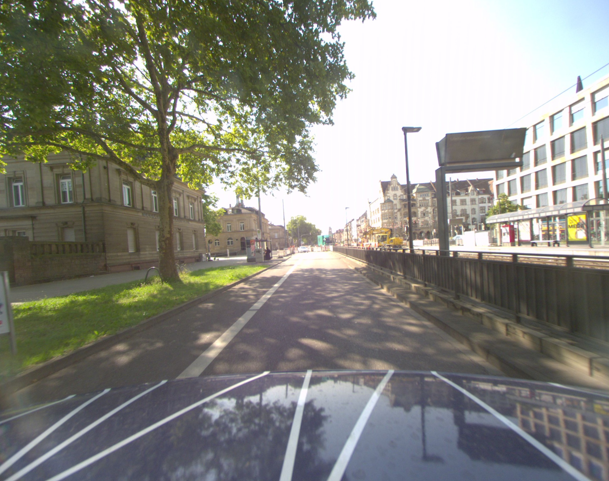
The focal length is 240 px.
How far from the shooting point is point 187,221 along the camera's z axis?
2927 centimetres

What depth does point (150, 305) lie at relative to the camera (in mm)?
7220

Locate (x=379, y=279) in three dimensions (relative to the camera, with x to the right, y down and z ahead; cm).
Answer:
(302, 158, 954)

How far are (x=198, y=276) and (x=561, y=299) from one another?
14654 millimetres

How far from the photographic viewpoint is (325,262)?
20.5 m

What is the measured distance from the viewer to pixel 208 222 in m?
40.7

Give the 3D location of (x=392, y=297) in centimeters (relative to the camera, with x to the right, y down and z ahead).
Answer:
(247, 160, 661)

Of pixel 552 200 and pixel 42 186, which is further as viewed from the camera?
pixel 552 200

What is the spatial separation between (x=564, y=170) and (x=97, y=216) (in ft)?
181

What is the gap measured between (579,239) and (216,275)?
938 inches

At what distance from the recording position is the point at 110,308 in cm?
695

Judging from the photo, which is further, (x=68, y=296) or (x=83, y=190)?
(x=83, y=190)

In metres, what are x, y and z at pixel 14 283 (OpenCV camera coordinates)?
(-14.67, 2.19, 12.55)

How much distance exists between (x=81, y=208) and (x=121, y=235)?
9.67 ft

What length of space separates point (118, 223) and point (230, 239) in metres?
42.4

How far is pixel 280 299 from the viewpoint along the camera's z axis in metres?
7.56

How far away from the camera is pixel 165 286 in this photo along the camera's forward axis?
10.5m

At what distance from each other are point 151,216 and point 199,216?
9.46 metres

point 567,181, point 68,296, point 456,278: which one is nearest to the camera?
point 456,278

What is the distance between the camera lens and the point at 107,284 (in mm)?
13098

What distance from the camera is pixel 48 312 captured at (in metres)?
6.99

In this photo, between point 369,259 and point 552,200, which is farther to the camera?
point 552,200

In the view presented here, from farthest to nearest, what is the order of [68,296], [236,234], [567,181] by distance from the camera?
[236,234], [567,181], [68,296]
